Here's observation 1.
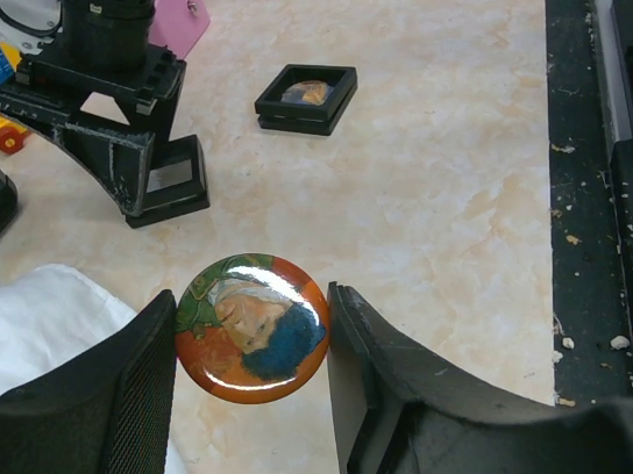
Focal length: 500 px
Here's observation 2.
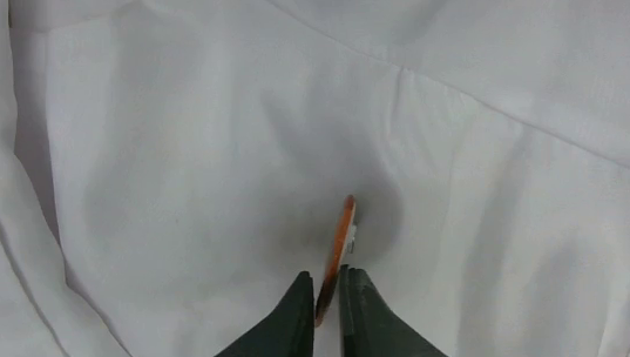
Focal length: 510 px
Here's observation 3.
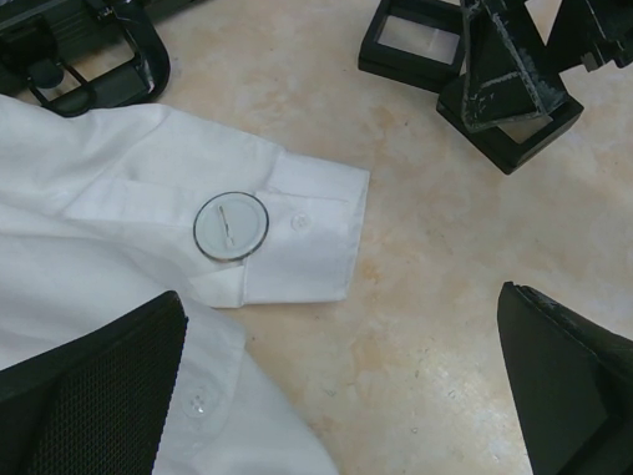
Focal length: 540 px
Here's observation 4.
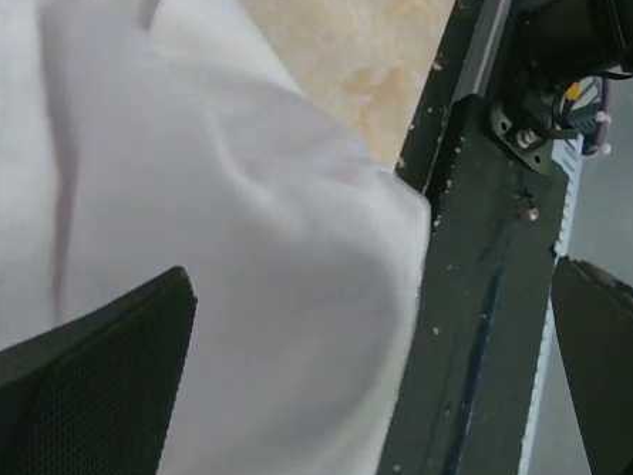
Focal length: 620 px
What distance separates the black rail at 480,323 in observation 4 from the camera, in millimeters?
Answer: 372 mm
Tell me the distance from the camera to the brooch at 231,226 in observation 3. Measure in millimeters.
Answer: 310 mm
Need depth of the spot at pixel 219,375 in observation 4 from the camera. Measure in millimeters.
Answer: 172 mm
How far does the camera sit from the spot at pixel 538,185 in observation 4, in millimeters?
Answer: 426 mm
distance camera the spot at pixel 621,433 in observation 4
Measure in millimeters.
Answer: 108 mm
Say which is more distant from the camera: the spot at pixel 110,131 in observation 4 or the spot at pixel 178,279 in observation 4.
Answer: The spot at pixel 110,131 in observation 4
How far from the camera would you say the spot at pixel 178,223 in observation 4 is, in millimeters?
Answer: 179 mm
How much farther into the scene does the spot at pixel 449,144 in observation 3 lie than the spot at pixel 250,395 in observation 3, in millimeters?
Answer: 118 mm
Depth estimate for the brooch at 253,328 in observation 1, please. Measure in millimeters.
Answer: 132 mm
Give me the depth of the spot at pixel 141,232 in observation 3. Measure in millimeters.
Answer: 306 mm
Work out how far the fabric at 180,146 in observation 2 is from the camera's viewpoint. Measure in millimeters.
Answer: 168 mm
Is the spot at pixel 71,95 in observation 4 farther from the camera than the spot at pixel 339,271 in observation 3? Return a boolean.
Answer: False
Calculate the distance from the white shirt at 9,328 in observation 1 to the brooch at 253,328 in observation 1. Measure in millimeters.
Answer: 227 mm
